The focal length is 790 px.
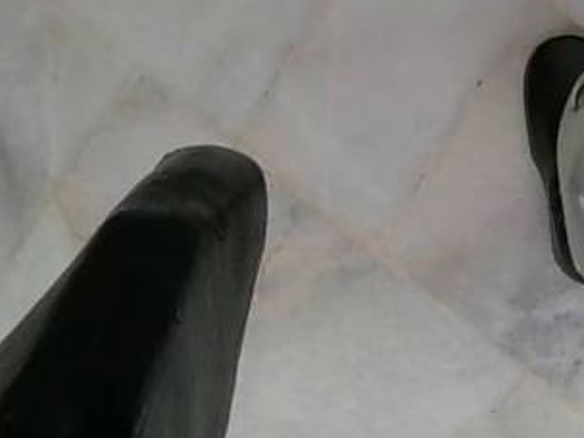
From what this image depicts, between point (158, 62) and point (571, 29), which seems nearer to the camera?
point (571, 29)

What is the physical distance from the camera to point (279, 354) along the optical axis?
69.1 centimetres

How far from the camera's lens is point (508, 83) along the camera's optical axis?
59.1 centimetres

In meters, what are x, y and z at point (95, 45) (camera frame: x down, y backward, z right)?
(-0.148, -0.679, -0.164)

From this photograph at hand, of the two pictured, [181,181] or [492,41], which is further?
[492,41]

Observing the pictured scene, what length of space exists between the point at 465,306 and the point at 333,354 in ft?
0.397

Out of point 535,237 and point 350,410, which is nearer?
point 535,237

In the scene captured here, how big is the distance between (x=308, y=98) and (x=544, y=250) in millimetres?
228

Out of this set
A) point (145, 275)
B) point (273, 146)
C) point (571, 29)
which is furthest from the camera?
point (273, 146)

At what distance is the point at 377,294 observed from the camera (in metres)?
0.656

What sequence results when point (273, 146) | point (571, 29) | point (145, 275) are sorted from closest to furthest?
point (145, 275)
point (571, 29)
point (273, 146)

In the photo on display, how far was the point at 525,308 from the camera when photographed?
62.5 centimetres

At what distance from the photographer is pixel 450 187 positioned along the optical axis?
0.621 meters

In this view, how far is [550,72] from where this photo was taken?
56.6 cm

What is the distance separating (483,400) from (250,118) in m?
0.305

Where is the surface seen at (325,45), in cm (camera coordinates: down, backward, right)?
(-14.1, -62.4, 2.7)

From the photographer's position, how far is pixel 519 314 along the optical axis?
628 millimetres

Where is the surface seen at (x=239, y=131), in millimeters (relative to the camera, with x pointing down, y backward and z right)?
(-73, -659, -43)

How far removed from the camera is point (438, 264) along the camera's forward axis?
2.089 ft

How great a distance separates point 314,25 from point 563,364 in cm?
34.4

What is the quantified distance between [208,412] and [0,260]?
27.91 inches

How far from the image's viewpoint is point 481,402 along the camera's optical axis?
65.2 cm

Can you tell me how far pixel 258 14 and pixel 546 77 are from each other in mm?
238
